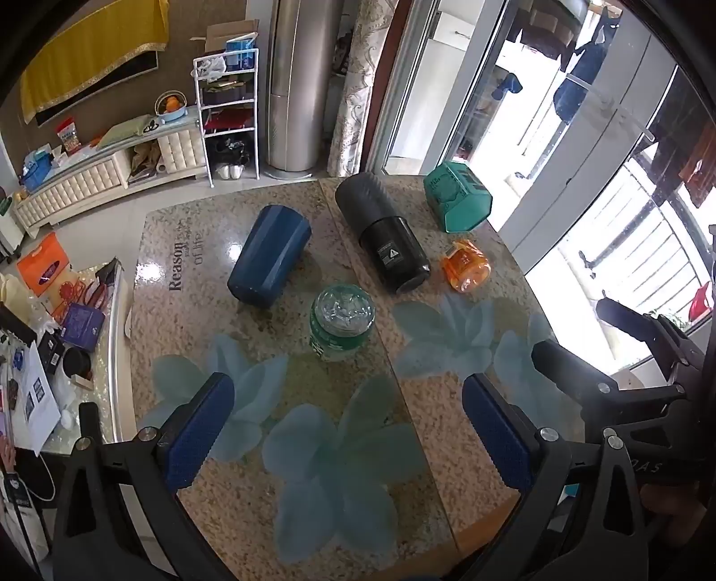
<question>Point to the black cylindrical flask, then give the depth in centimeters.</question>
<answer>column 384, row 235, 33.6cm</answer>
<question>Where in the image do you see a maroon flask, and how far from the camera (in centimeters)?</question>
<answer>This image doesn't seem to have a maroon flask in it.</answer>
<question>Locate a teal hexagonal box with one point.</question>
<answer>column 456, row 202</answer>
